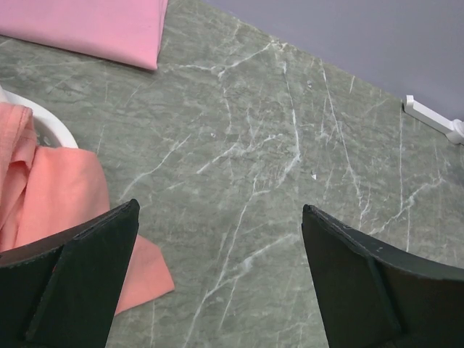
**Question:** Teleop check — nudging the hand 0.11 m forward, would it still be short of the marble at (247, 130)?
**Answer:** Yep.

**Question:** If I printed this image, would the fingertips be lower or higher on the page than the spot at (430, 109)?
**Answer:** Lower.

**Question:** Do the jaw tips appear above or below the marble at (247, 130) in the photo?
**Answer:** Below.

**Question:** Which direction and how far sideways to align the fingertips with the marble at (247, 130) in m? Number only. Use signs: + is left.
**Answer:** -0.028

